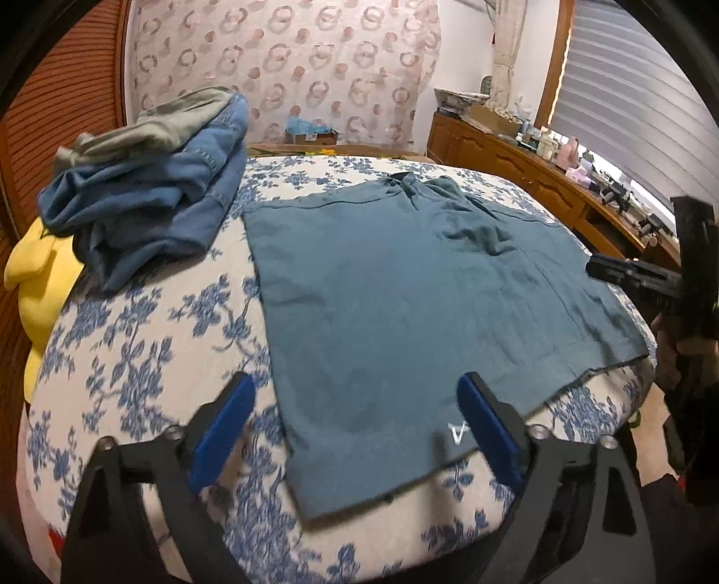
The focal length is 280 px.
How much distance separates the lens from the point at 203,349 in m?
0.144

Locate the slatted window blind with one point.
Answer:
(629,103)

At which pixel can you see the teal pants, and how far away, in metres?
[405,288], 0.200 metres

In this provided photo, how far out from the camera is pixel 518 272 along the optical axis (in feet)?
0.745

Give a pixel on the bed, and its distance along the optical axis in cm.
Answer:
[148,342], 13.8 cm

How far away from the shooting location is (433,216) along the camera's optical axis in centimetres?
28.1

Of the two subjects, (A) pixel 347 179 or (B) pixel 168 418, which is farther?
(A) pixel 347 179

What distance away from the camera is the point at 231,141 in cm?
23.4

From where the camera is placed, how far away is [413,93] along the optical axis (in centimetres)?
166.3

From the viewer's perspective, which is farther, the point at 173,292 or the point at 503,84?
the point at 503,84

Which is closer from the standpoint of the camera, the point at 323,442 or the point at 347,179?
the point at 323,442

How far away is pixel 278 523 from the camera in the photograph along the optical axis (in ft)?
0.288

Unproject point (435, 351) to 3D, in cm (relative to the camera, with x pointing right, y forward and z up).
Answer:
(4.8, 16.3, -3.3)

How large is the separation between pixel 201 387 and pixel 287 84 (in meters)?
2.068

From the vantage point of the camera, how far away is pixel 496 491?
0.105 m

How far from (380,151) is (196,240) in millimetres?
1442

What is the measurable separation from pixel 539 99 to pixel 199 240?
2.225 metres

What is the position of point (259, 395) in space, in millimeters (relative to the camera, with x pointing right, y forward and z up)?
(-51, 132, -51)

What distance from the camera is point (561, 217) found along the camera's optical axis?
1061 millimetres

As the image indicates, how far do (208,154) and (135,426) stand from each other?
21.5 cm
